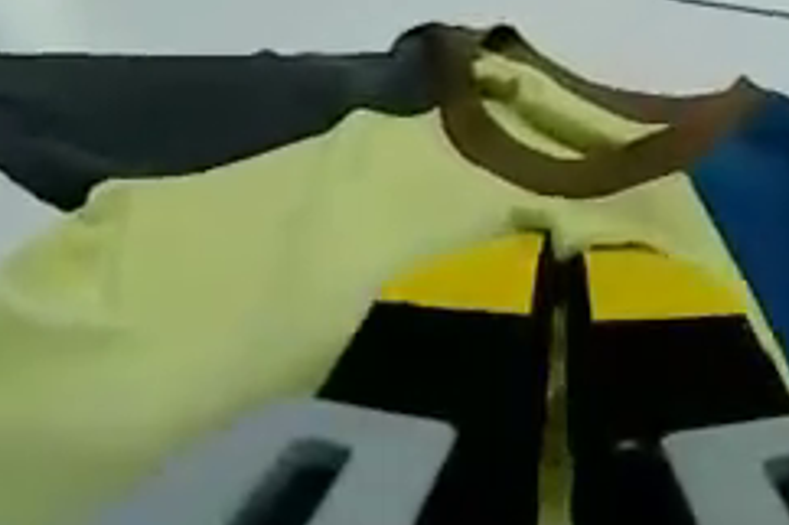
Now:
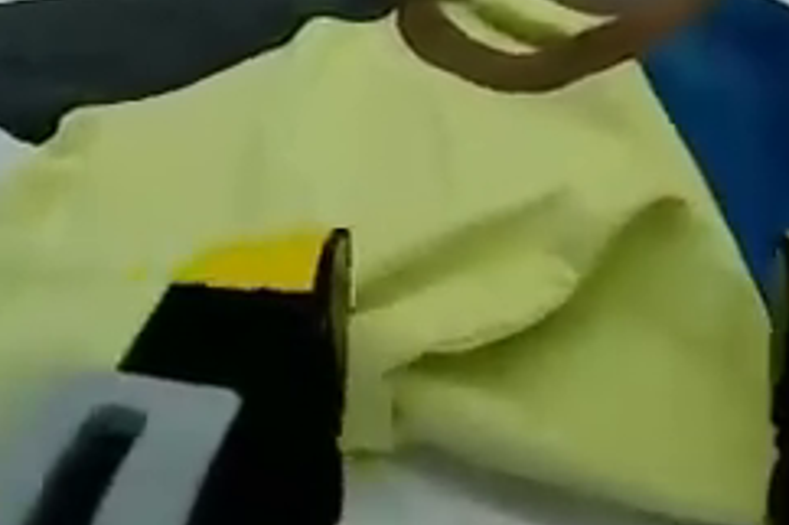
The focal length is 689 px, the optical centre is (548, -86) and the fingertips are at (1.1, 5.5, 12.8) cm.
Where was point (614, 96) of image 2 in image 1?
[663, 207]
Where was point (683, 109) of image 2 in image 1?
[732, 223]
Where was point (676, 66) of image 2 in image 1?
[724, 180]
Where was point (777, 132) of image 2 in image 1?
out of view
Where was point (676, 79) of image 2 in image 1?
[725, 193]
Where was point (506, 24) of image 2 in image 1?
[554, 128]
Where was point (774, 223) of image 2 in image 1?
out of view
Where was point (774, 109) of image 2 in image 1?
out of view
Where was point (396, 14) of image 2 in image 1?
[439, 111]
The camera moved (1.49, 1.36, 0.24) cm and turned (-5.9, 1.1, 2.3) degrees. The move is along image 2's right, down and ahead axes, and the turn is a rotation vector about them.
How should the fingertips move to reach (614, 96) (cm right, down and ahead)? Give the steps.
Same point in image 1: (663, 207)
Lens distortion: too large to triangulate
Depth ≈ 21.4 cm
Right of the camera ≈ 2.1 cm
Down from the camera ≈ 5.8 cm
From the fingertips = (right, down, depth) − fingertips = (2.1, 5.8, 21.4) − (1.1, 5.5, 12.8) = (1.0, 0.3, 8.6) cm
If I closed now, would that point be between the fingertips? no
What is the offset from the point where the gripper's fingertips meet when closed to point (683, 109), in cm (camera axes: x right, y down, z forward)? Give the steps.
Same point in image 1: (732, 223)
Lens distortion: too large to triangulate
Depth ≈ 20.1 cm
Right of the camera ≈ 4.1 cm
Down from the camera ≈ 5.9 cm
From the fingertips = (right, down, depth) − fingertips = (4.1, 5.9, 20.1) − (1.1, 5.5, 12.8) = (3.0, 0.4, 7.3) cm
If I closed now, would that point be between the fingertips? no
